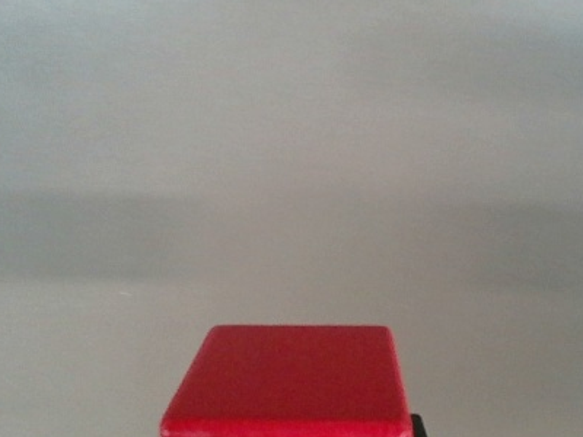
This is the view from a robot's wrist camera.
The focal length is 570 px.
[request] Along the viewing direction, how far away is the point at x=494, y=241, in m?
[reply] 0.335m
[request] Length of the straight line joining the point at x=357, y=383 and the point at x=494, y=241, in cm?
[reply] 23.9cm
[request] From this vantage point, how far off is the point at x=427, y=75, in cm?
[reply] 30.5cm
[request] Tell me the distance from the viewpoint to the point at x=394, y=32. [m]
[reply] 0.299m
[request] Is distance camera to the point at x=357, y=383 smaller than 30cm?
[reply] yes
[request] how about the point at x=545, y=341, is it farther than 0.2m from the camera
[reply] yes
